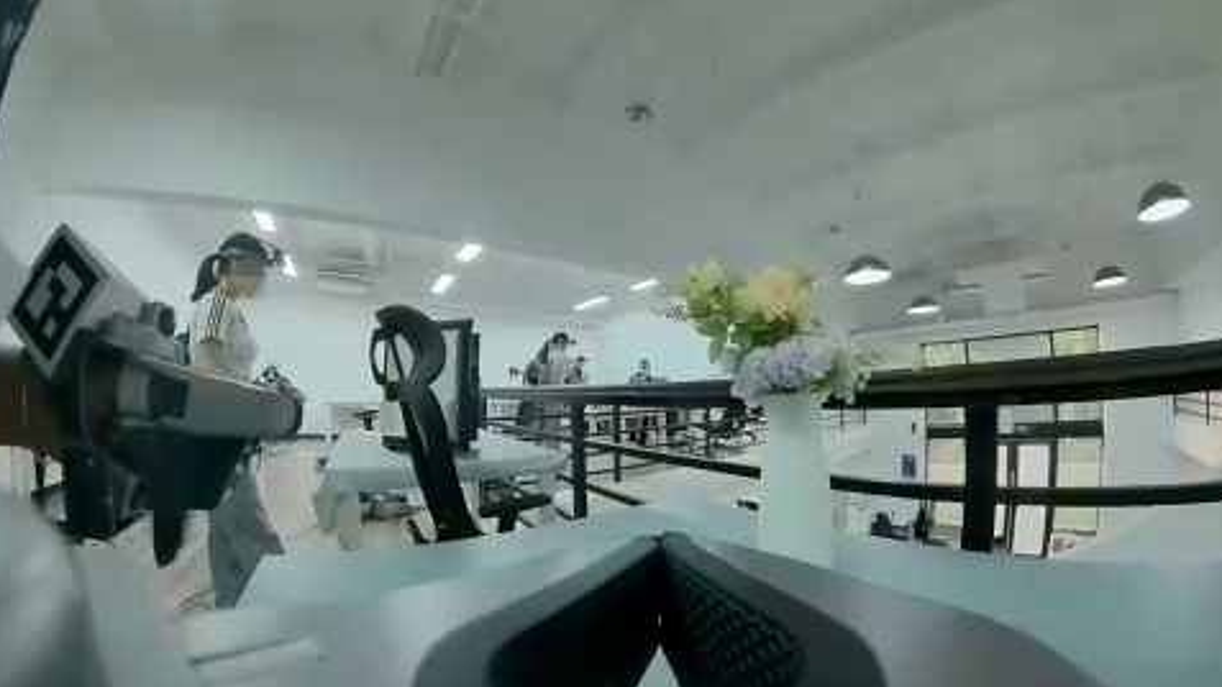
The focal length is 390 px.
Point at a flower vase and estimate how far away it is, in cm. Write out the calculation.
Position in the image: (795, 498)
Endpoints: (762, 479), (828, 479)
Apparent size = 828 - 762 = 66 px
Physical size ≈ 7.9 cm
Distance from the camera = focal length * physical size / apparent size = 390 * 7.9 / 66 = 46.7 cm
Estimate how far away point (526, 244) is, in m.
3.10
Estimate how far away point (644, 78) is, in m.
2.88
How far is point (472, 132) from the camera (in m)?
2.67
